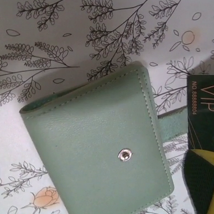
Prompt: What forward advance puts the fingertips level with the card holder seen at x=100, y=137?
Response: 31 mm

